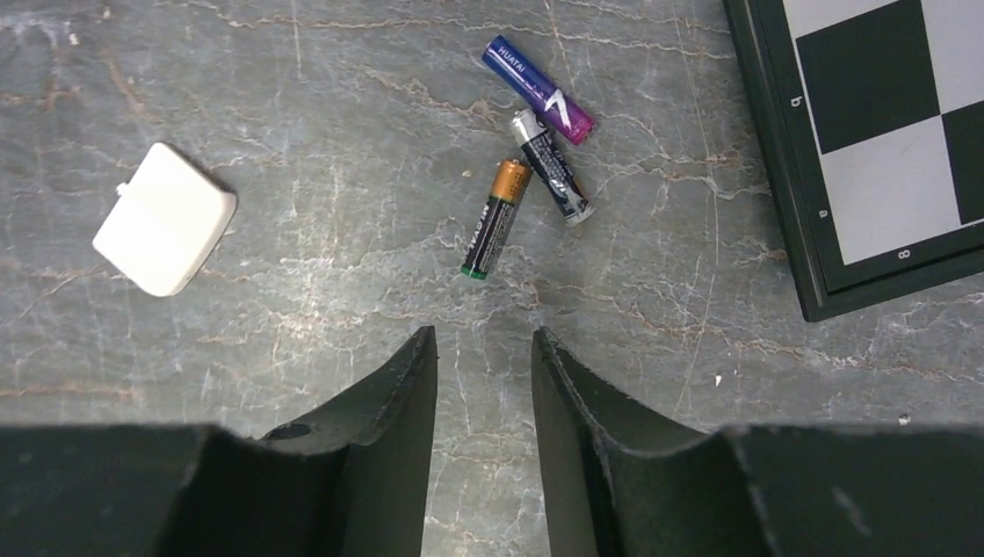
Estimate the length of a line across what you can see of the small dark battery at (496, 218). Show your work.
Physical size ≈ 4.2 cm
Edges: (473, 278), (518, 163)
Size in pixels = √((518 - 473)² + (278 - 163)²) = 123 px
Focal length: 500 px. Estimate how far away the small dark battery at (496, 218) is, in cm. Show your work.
Distance = focal length × physical size / size in pixels = 500 × 4.2 / 123 = 17.1 cm
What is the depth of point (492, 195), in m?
0.17
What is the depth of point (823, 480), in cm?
3.2
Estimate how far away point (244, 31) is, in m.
0.17
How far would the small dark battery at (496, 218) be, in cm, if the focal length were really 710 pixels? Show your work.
Distance = focal length × physical size / size in pixels = 710 × 4.2 / 123 = 24.2 cm
